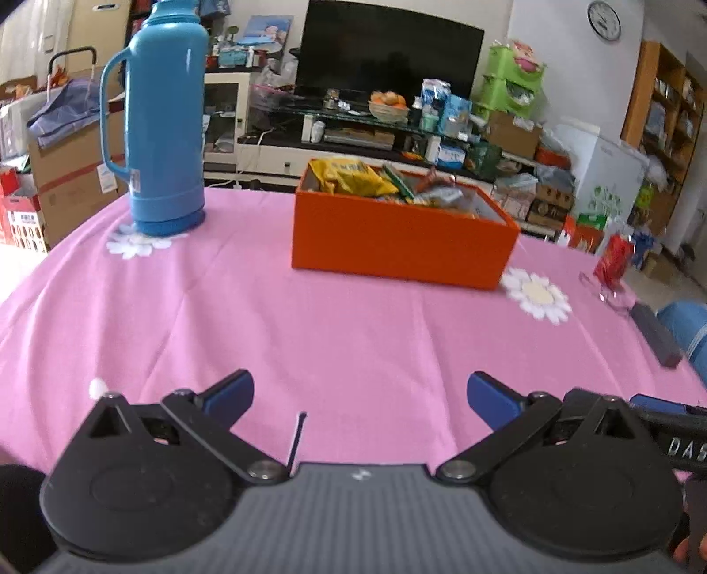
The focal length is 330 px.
Prompt: Depth to the orange box located at 400,238, please. No need to be exact.
Response: 391 millimetres.

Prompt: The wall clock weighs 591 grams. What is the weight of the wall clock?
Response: 591 grams.

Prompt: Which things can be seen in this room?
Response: In view are a blue thermos, an open box of packets, a table with a pink cloth, a large black screen, a wall clock, shelves, cardboard boxes and a black gripper.

Prompt: Which is the more faraway one, the point located at 614,261 or the tall blue thermos located at 163,118?
Response: The point located at 614,261.

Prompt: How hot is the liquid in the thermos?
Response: The photo can't tell.

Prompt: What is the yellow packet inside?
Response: The yellow packet is in an orange box on the table.

